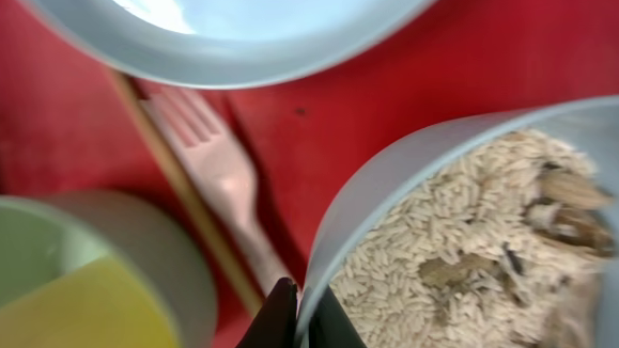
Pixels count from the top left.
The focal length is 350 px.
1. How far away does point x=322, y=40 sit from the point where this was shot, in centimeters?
11.3 cm from the camera.
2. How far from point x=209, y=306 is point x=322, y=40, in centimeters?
Somewhere around 11.1 cm.
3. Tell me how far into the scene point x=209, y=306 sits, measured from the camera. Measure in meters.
0.140 m from the camera.
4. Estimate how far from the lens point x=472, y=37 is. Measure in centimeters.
About 11.1 cm from the camera.
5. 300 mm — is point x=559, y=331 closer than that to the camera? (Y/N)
Y
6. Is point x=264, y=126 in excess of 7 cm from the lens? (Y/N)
Y
